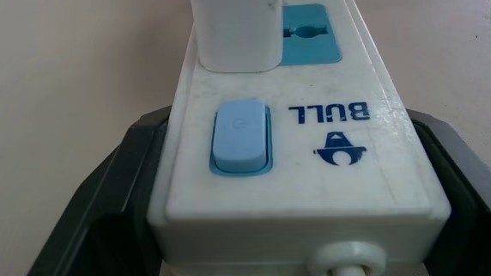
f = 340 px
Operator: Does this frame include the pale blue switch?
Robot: yes
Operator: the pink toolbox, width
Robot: not in this picture
